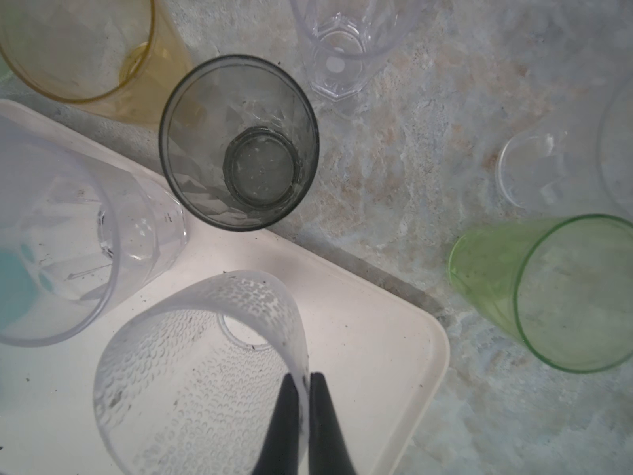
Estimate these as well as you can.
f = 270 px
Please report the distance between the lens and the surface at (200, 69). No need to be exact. Its depth is about 12 cm.
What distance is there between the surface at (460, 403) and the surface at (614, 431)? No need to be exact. Close to 13 cm.
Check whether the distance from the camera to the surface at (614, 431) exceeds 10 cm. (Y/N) Y
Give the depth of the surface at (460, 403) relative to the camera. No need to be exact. 22 cm from the camera.
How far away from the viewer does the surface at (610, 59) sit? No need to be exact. The surface at (610, 59) sits about 20 cm away.
